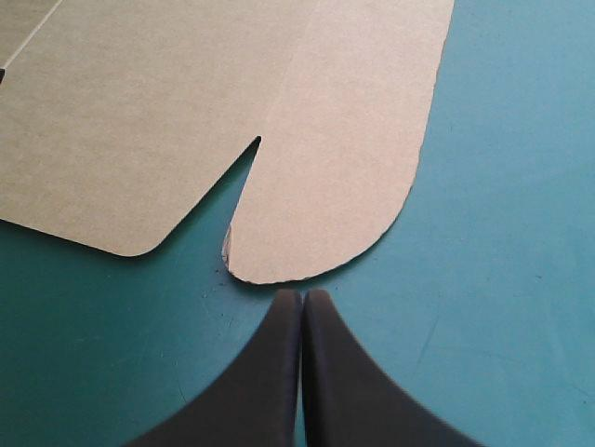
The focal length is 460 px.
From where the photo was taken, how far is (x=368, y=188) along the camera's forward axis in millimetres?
280

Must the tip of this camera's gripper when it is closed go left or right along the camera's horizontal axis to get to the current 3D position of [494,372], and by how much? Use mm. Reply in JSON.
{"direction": "right", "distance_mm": 97}

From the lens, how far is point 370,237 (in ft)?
0.868

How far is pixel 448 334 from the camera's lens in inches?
9.38

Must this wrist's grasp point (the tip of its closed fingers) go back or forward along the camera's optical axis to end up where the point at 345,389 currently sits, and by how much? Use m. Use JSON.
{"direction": "back", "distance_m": 0.047}

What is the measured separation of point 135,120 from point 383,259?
0.181 m

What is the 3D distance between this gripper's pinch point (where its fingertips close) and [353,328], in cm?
12.5

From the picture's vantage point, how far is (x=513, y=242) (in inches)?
10.41

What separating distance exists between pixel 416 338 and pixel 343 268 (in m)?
0.052

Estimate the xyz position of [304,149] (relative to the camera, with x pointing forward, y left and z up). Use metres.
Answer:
(0.293, -0.005, 0.034)

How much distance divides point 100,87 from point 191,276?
0.153 metres

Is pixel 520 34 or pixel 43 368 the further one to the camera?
pixel 520 34

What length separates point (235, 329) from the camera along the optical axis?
0.239m

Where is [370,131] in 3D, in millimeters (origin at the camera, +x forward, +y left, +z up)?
(301, -49, 46)

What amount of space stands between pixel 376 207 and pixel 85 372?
0.582 feet

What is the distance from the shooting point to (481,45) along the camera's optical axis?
34.1 cm

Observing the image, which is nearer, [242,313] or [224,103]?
[242,313]

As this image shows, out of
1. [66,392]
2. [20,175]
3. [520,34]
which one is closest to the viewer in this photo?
[66,392]

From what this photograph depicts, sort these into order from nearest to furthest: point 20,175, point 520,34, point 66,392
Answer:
point 66,392 → point 20,175 → point 520,34

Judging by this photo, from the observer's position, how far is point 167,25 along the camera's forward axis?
1.128 ft

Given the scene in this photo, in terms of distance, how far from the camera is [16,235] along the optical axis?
26.3 cm

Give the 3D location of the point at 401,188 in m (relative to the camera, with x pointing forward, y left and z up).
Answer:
(0.281, -0.064, 0.008)

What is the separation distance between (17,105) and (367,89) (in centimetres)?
23.4

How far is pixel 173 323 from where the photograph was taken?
24.0cm

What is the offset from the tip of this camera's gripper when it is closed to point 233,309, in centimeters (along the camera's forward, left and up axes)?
(12.2, 3.5, -2.5)

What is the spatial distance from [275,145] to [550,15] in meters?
0.244
